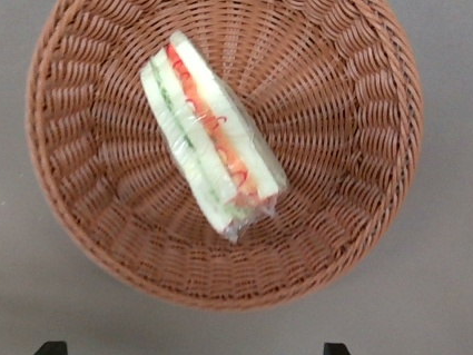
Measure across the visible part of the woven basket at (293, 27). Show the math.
Physical size ≈ 28.6 cm
Edge pixels: (27, 123), (421, 123)
Size in pixels = 421 − 27 = 394 px
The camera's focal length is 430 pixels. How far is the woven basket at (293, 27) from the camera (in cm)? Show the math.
Depth = focal length × physical size ÷ size in pixels = 430 × 28.6 ÷ 394 = 31.2 cm
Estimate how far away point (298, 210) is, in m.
0.38
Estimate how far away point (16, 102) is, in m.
0.37
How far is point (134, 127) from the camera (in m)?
0.35
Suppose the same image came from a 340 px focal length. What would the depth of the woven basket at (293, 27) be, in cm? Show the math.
Depth = focal length × physical size ÷ size in pixels = 340 × 28.6 ÷ 394 = 24.7 cm
